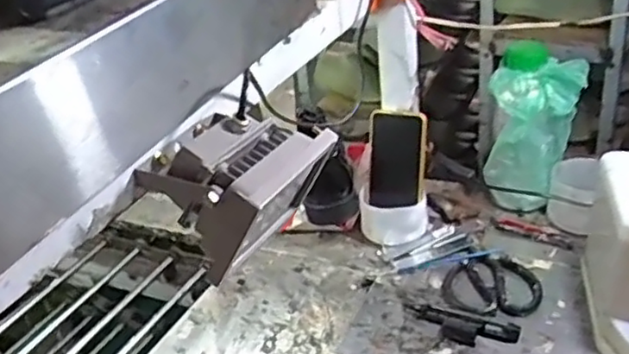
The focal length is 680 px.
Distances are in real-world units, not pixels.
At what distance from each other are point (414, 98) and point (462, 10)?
1364 mm

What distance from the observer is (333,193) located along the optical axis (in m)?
0.877

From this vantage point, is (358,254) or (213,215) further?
(358,254)

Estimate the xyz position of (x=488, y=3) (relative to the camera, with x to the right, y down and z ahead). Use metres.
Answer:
(0.399, -0.399, 1.566)

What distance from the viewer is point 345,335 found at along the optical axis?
0.762 meters

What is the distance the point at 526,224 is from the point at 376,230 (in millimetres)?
205

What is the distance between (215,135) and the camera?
47.5 cm

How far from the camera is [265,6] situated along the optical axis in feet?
1.956

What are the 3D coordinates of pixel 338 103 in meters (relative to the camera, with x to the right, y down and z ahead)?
(0.059, -0.179, 1.660)

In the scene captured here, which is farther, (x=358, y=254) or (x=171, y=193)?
(x=358, y=254)

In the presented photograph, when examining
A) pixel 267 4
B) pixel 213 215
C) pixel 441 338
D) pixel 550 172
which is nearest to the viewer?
pixel 213 215

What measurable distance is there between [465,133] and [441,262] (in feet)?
5.115

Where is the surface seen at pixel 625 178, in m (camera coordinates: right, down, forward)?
(0.318, 0.001, 0.701)

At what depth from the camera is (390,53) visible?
85.4 cm

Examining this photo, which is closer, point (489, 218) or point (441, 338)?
point (441, 338)

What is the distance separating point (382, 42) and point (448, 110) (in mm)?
1458

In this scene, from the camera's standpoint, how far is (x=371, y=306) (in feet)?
2.610

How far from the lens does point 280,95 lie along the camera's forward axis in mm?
723

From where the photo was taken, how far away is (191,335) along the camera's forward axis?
798mm

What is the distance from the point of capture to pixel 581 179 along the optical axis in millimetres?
913

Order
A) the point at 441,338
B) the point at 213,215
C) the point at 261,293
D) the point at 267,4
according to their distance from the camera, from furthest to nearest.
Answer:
the point at 261,293, the point at 441,338, the point at 267,4, the point at 213,215

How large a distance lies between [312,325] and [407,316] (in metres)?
0.109

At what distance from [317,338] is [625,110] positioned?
105.9cm
